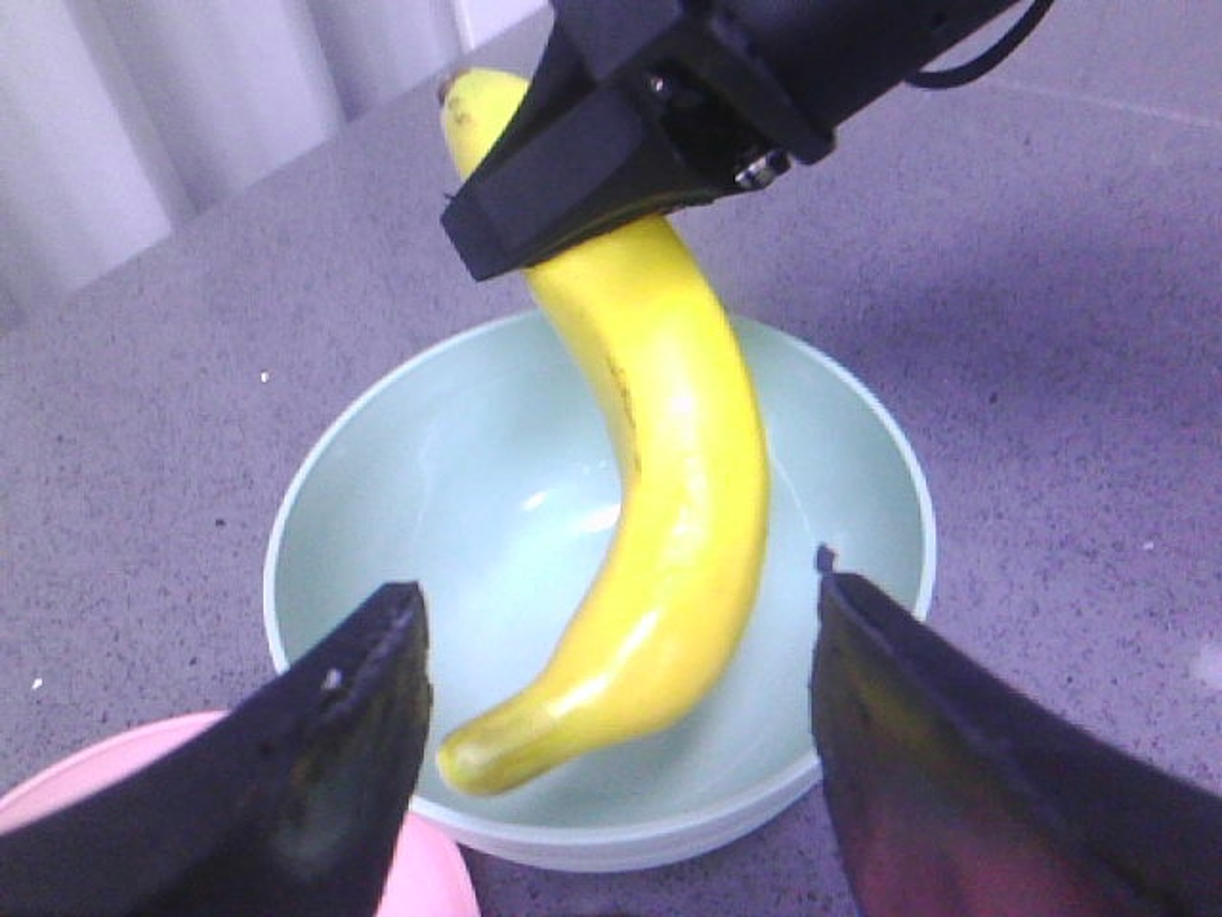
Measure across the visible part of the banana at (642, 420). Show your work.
Actual size ≈ 14.0 cm
Edges: (583, 753), (675, 236)
Apparent size = √((675 − 583)² + (753 − 236)²) = 525 px
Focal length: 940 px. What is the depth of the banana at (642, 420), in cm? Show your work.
Distance = focal length × actual size / apparent size = 940 × 14.0 / 525 = 25.1 cm
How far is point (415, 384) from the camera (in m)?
0.329
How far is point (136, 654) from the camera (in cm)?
37.1
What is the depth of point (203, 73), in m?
0.617
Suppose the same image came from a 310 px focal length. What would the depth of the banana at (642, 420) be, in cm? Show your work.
Distance = focal length × actual size / apparent size = 310 × 14.0 / 525 = 8.3 cm
